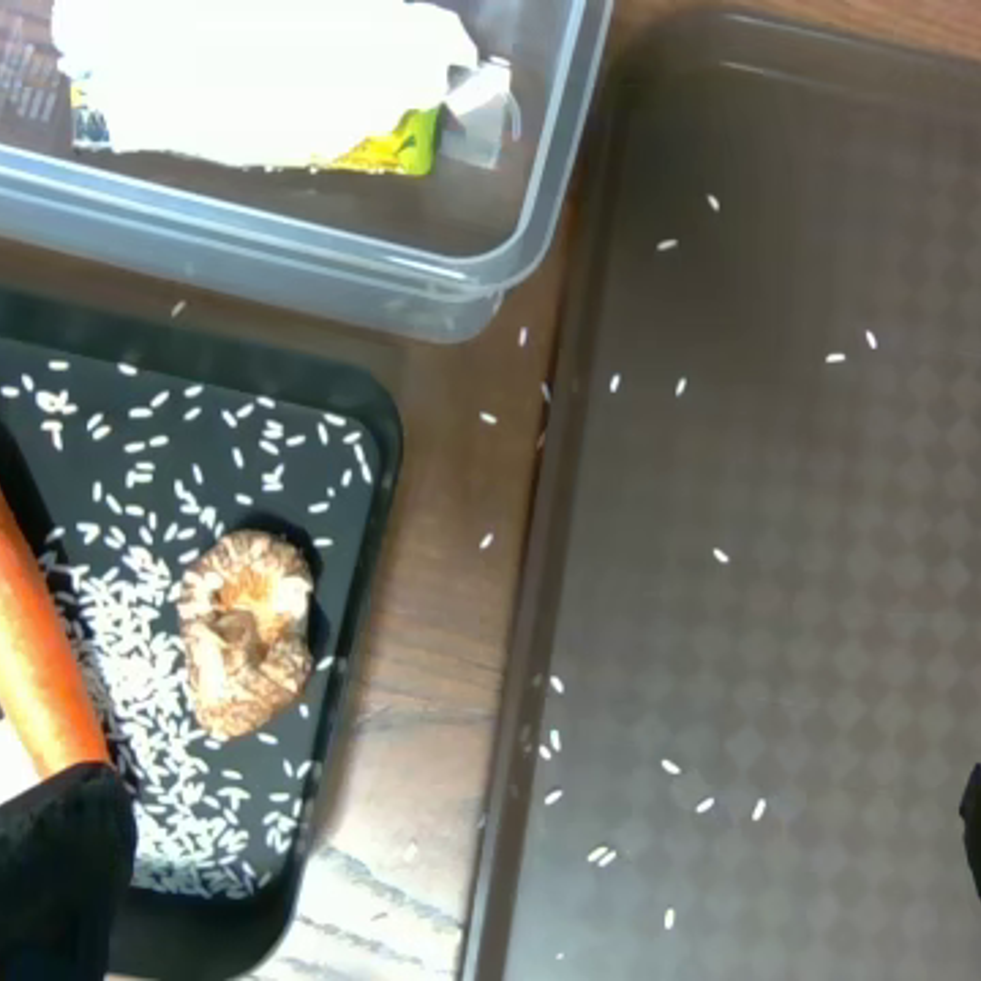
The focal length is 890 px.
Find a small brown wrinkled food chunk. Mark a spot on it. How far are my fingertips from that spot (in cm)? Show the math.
Where the fingertips would meet: at (543, 804), depth ~ 9.5 cm
Small brown wrinkled food chunk: at (246, 584), depth ~ 28.2 cm
Forward = object depth - fingertip depth = 28.2 - 9.5 = 18.7 cm
Right of the fingertips ~ -9.6 cm
Down from the fingertips ~ -0.4 cm
Total distance = sqrt(forward**2 + right**2 + down**2) = sqrt(18.7**2 + (-9.6)**2 + (-0.4)**2) = 21.0 cm
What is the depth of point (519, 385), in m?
0.318
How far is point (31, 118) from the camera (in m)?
0.305
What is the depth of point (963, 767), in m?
0.320
